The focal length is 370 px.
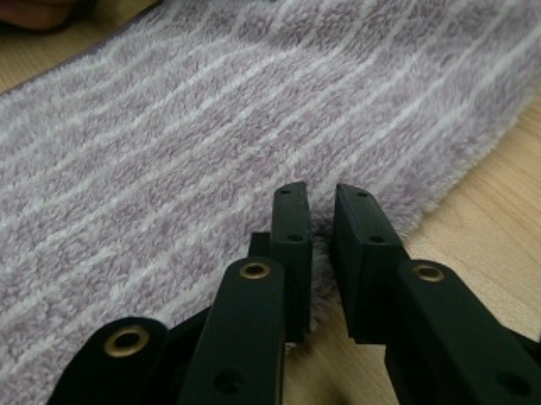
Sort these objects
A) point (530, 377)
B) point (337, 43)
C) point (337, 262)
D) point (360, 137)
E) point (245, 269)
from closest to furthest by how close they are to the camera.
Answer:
point (530, 377) < point (245, 269) < point (337, 262) < point (360, 137) < point (337, 43)

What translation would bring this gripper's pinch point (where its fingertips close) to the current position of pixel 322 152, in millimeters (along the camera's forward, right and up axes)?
(4, 2, 22)

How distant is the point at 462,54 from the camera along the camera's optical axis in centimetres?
12.4

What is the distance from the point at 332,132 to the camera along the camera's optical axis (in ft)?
0.40

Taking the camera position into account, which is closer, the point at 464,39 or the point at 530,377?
the point at 530,377

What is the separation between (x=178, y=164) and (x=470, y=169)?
94mm

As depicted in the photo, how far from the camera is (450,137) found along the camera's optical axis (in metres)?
0.11

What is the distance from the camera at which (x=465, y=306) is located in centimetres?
5.7

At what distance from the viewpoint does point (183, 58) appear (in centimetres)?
16.9

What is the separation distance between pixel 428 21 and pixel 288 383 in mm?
127

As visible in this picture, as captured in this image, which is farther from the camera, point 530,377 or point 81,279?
point 81,279

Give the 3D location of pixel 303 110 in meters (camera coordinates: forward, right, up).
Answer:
(0.132, 0.012, 0.033)

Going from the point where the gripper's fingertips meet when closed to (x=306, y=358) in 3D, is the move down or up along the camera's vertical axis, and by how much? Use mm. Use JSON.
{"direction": "down", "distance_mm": 36}

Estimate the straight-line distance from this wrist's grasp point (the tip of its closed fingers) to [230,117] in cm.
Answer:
5.6

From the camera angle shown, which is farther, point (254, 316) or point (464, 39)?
point (464, 39)

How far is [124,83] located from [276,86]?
0.232 feet

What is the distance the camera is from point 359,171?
10.9cm

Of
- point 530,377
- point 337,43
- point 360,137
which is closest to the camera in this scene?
point 530,377

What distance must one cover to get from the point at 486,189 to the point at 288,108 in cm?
7.3

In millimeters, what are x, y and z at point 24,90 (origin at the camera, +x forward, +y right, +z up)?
(170, -110, 51)

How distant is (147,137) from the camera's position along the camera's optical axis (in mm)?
140

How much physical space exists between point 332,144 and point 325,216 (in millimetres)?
27

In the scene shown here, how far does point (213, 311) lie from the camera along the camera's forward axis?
0.06m

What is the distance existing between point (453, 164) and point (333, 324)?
59 millimetres

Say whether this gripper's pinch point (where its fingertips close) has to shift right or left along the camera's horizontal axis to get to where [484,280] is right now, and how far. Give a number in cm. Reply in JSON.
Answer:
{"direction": "right", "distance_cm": 4.7}

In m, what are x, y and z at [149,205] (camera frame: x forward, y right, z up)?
(0.116, -0.037, -0.001)

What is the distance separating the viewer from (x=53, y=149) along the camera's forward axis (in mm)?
144
